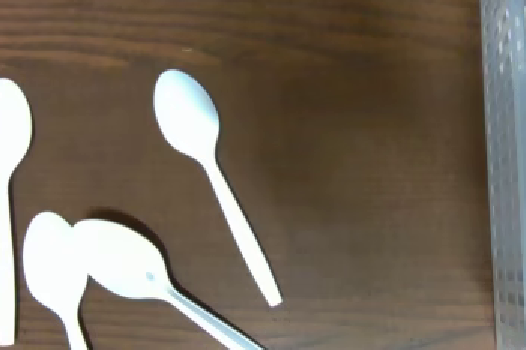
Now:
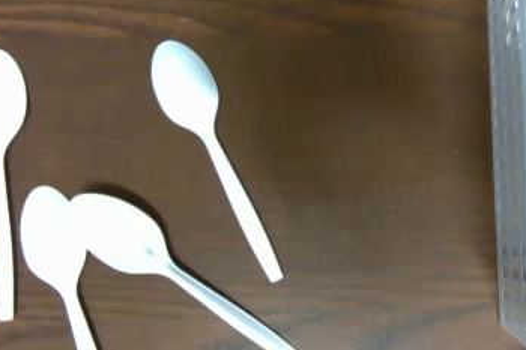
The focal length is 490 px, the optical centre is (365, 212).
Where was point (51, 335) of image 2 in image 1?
out of view
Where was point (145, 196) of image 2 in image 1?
[146, 221]
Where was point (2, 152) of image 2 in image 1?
[6, 179]
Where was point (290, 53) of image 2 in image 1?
[290, 81]
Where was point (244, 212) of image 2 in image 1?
[243, 237]
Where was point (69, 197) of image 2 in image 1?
[72, 223]
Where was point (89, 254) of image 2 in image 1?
[90, 279]
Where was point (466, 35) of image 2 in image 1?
[461, 63]
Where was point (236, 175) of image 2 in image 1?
[236, 200]
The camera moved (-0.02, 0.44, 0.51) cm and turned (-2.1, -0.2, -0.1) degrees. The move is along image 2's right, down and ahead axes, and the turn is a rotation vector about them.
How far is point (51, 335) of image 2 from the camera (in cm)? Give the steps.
Same point in image 1: out of view, so can't triangulate
Depth ≈ 29.4 cm
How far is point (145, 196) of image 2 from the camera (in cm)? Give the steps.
Same point in image 1: (146, 221)
Lens distortion: small
With the camera's turn undone = (146, 221) rotated by (2.1, 0.2, 0.1) degrees = (148, 203)
Shift in y = 203 - 196 = 7 px, too small to triangulate
Depth ≈ 30.3 cm
